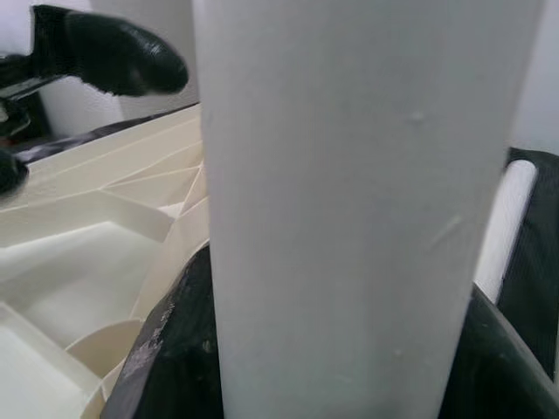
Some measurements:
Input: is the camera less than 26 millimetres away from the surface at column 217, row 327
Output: No
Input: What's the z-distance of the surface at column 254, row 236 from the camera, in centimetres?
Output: It's about 5 centimetres away.
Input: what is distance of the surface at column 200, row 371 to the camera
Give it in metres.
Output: Close to 0.06 metres.
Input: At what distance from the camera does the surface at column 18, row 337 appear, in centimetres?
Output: I'd say 18 centimetres.
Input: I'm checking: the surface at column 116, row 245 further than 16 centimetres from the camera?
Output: Yes
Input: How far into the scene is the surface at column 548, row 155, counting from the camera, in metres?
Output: About 0.43 metres.
